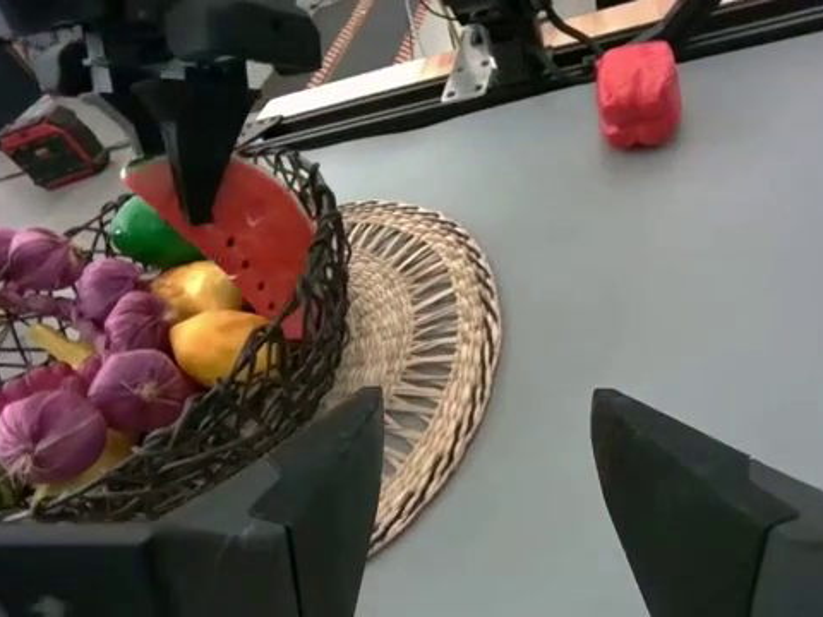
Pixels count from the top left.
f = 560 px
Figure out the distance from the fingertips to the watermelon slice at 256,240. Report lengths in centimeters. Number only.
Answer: 26.7
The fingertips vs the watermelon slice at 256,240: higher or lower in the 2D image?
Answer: lower
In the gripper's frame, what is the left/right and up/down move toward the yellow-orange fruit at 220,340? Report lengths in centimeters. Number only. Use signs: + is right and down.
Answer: (-15.3, 8.4)
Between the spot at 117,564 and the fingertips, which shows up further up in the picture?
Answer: the fingertips
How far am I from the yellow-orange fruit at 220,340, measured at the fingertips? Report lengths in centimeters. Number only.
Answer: 29.3
